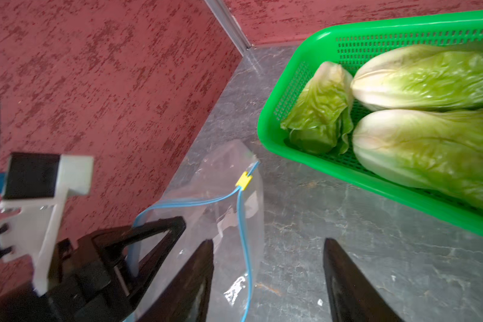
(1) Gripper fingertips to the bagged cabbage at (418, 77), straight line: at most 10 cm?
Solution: no
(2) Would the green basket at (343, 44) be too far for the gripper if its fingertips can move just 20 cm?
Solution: yes
